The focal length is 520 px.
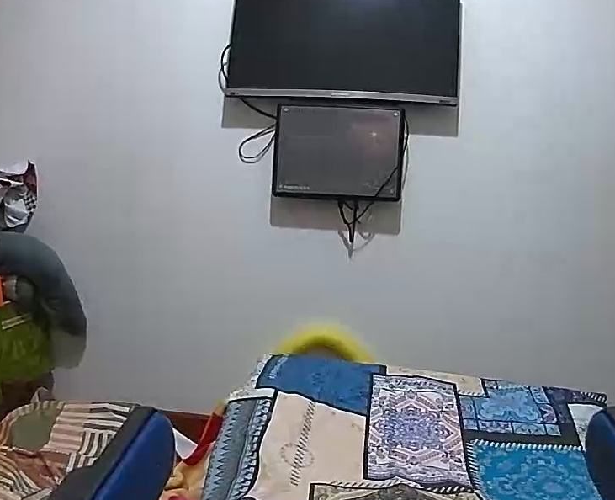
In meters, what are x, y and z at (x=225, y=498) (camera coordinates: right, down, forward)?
(-0.122, 0.338, 0.649)

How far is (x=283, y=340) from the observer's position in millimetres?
1725

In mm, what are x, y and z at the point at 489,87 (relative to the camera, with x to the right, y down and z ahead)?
(589, -548, 1579)

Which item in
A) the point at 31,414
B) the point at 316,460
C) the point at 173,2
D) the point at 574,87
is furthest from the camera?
the point at 173,2

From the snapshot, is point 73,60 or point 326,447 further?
point 73,60

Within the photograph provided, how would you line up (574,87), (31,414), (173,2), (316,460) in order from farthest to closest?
(173,2) > (574,87) > (31,414) > (316,460)

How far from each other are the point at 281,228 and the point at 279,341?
378mm

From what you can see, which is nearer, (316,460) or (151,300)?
(316,460)

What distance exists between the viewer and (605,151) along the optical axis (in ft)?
5.082

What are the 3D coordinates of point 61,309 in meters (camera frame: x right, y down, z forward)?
(-0.867, 0.197, 1.660)

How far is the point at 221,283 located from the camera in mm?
1727

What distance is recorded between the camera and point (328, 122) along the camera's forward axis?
5.151ft

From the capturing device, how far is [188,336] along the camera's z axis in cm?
175.6

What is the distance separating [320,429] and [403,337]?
0.897m

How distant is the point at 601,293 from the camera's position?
1591 mm

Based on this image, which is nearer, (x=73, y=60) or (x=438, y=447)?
(x=438, y=447)

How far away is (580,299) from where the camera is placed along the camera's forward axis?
1.602m

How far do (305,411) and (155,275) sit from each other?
1043mm

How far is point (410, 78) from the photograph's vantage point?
154.1 cm

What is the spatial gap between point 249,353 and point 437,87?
1072mm

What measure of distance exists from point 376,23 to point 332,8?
150mm

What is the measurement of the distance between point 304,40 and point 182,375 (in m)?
1.207

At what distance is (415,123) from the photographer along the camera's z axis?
1.616m
